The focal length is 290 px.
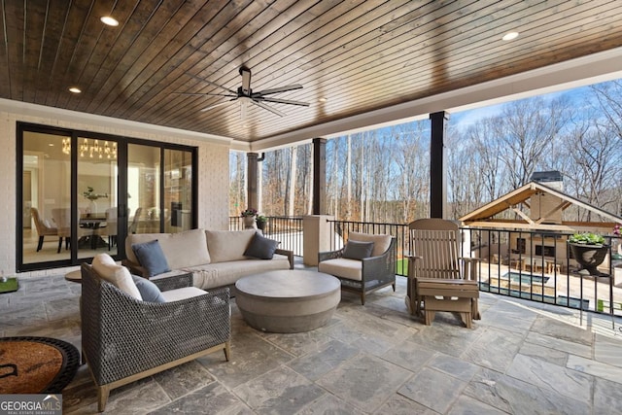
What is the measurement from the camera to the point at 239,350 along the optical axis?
2.56 meters

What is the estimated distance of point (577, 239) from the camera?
10.4 feet

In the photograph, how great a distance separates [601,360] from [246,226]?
6464 mm

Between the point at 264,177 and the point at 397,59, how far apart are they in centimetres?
1034

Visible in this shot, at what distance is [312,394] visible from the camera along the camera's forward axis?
1.94 metres

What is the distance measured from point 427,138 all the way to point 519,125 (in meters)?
2.66

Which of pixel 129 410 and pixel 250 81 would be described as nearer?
pixel 129 410

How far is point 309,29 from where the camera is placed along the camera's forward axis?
288 centimetres

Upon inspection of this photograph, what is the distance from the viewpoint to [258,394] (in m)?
1.94

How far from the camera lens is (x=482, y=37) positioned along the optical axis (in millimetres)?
3012

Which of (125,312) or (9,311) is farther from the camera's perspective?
(9,311)

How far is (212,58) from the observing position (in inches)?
137

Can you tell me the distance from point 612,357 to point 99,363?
3.86m

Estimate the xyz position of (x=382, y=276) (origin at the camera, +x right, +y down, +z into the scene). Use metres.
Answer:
(1.00, 0.96, 4.07)

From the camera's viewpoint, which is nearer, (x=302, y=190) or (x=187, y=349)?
(x=187, y=349)

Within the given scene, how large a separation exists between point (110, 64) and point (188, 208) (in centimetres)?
418

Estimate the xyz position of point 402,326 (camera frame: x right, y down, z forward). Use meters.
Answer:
(0.97, 1.25, 3.09)

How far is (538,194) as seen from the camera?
259 inches

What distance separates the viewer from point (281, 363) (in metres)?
2.32

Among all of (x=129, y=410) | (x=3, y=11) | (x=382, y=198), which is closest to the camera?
(x=129, y=410)

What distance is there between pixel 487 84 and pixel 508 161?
6395 millimetres

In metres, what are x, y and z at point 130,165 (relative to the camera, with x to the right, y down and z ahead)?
(-3.96, -0.92, 6.40)

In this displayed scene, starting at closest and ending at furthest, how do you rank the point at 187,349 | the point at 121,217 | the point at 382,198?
the point at 187,349
the point at 121,217
the point at 382,198
